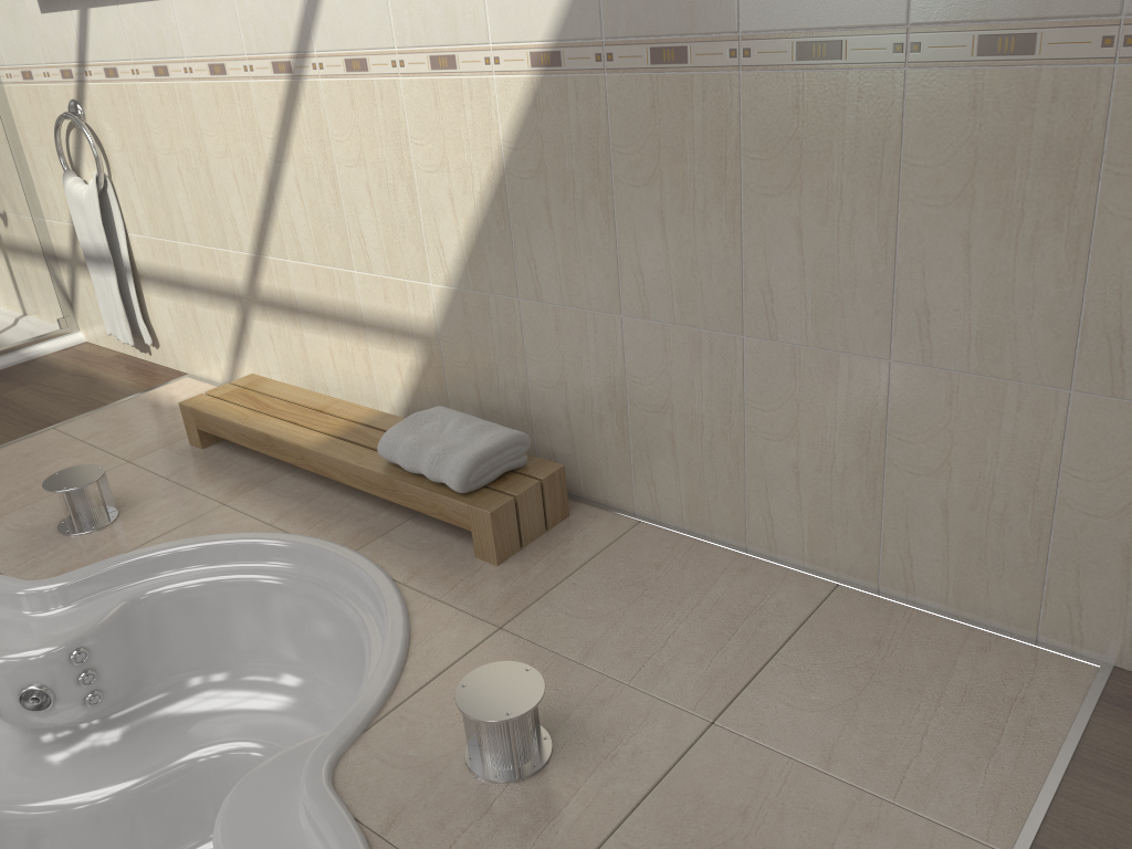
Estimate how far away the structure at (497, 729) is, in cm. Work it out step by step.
Edge pixels: (502, 660), (502, 782)
Actual span ≈ 20.4 cm
Apparent span = 782 - 660 = 122 px
Focal length ≈ 980 px
Depth = focal length × actual span / apparent span = 980 × 20.4 / 122 = 163.9 cm
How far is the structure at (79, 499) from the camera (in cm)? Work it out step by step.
Edge pixels: (68, 467), (96, 530)
Actual span ≈ 17.9 cm
Apparent span = √((96 - 68)² + (530 - 467)²) = 69 px
Depth = focal length × actual span / apparent span = 980 × 17.9 / 69 = 254.2 cm
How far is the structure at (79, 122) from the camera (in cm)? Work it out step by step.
Edge pixels: (68, 105), (102, 189)
Actual span ≈ 31.4 cm
Apparent span = √((102 - 68)² + (189 - 105)²) = 91 px
Depth = focal length × actual span / apparent span = 980 × 31.4 / 91 = 338.2 cm
